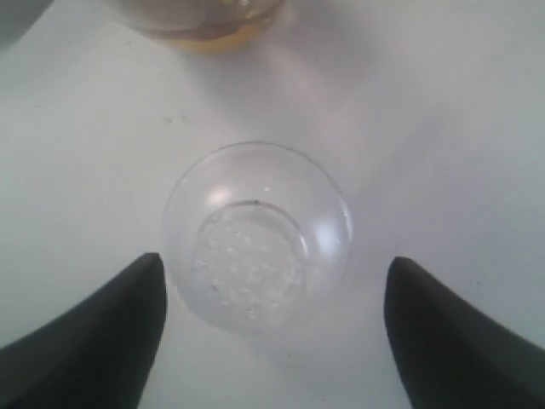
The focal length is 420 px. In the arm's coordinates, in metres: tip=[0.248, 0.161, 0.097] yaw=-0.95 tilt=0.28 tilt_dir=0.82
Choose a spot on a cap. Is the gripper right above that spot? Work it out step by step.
Cap: pixel (258, 237)
Spot straight below the gripper: (281, 238)
Gap right in the picture ~ -0.012 m
Gap up in the picture ~ 0.001 m
Picture right, in the arm's axes = (cos(yaw), sin(yaw)) = (cos(-0.95), sin(-0.95)) = (0.582, -0.813)
Picture up, in the arm's axes = (-sin(yaw), cos(yaw)) = (0.813, 0.582)
Move = gap right * picture right + gap up * picture up = -0.012 * (0.582, -0.813) + 0.001 * (0.813, 0.582) = (-0.006, 0.010) m
Target = tip + move = (0.248, 0.161) + (-0.006, 0.010) = (0.242, 0.171) m
Distance to move = sqrt((-0.006)**2 + 0.010**2) = 0.012 m
Lined up (within 0.02 m)? 0.012 < 0.02, so yes
